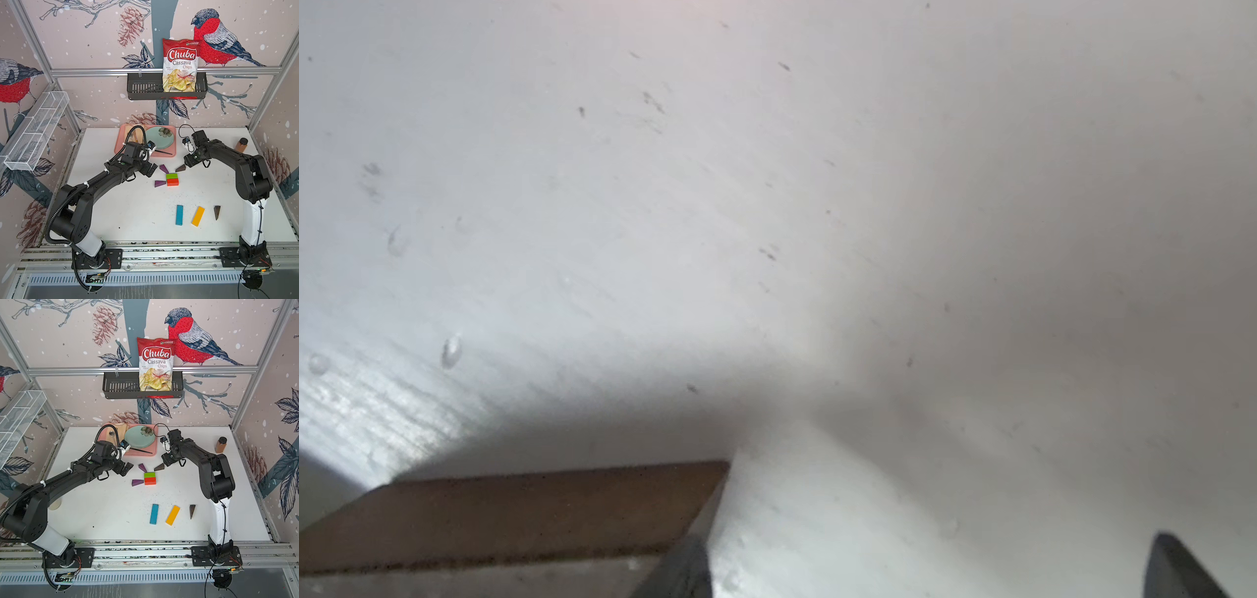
Which sits closer to the camera, the spot at (1256, 261) or the spot at (982, 544), in this frame? The spot at (1256, 261).
In this image, is the brown wedge at (522, 519) over 10 inches away from the camera? Answer yes or no. No.
is the spot at (532, 513) closer than 6 inches to the camera
Answer yes or no. Yes.
Distance of the spot at (982, 544) relative to the spot at (639, 340)? Around 2.9 inches.
